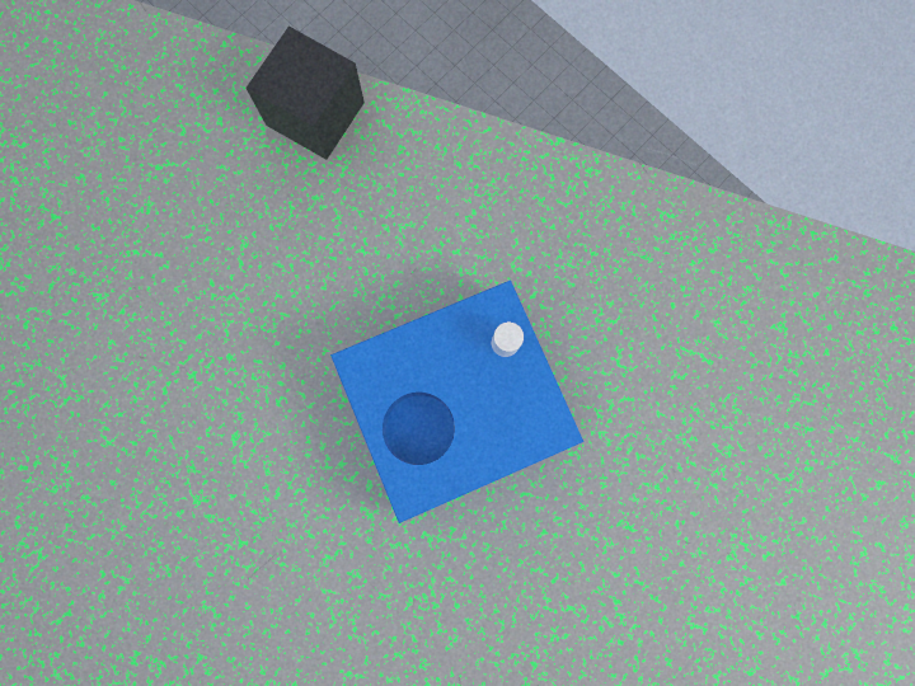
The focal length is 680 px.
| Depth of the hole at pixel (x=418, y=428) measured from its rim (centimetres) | 1.7 |
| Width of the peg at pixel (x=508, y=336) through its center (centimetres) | 1.1 |
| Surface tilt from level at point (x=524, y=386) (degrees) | 0 |
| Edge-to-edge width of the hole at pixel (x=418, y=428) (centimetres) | 2.8 |
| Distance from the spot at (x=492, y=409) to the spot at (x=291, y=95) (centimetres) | 15.5 |
